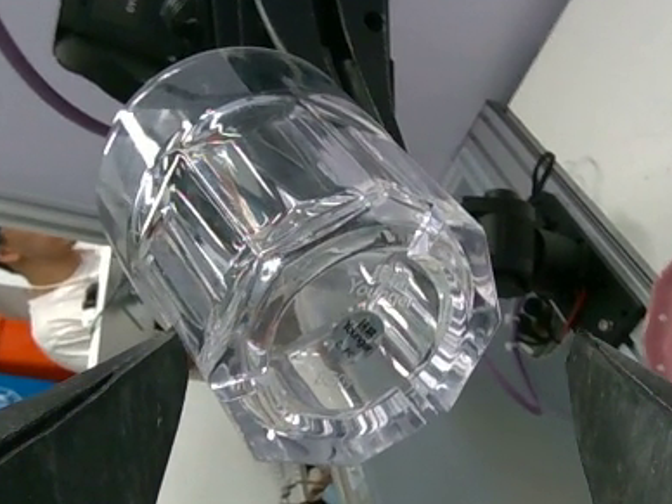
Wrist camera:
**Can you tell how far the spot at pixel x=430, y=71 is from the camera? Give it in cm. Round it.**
approximately 84 centimetres

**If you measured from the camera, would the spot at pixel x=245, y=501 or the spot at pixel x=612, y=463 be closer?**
the spot at pixel x=612, y=463

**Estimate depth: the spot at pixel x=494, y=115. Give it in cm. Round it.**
approximately 86 centimetres

